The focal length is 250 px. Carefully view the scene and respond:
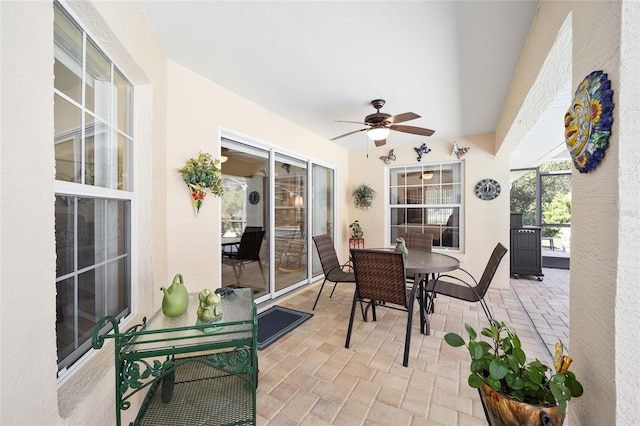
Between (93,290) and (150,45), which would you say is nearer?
(93,290)

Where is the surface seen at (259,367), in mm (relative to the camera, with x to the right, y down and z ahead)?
(-503, 1285, 2102)

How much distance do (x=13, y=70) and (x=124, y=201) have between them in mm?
1096

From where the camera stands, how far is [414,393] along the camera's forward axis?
5.93ft

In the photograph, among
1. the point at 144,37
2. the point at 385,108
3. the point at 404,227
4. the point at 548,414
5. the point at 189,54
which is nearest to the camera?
the point at 548,414

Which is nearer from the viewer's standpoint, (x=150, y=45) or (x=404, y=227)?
(x=150, y=45)

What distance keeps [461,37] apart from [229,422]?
308 centimetres

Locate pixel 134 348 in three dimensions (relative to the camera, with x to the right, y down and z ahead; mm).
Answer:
(-915, 668, 1246)

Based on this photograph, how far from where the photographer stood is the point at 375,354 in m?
2.29

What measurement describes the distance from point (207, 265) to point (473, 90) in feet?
11.4

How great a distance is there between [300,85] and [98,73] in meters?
1.76

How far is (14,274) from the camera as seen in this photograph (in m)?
0.77

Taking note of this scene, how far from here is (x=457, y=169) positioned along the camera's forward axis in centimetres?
471

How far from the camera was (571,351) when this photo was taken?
3.69 feet

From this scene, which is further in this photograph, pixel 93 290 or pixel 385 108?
pixel 385 108

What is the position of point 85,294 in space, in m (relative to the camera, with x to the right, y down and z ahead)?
(-1.24, 0.43, 1.34)

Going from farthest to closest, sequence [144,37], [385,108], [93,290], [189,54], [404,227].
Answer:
1. [404,227]
2. [385,108]
3. [189,54]
4. [144,37]
5. [93,290]

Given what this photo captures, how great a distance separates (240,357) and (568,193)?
29.1ft

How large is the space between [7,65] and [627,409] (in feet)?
6.89

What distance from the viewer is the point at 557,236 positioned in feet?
21.7

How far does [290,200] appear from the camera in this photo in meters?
4.04

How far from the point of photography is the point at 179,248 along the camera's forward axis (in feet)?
7.66

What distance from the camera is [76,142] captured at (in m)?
1.26
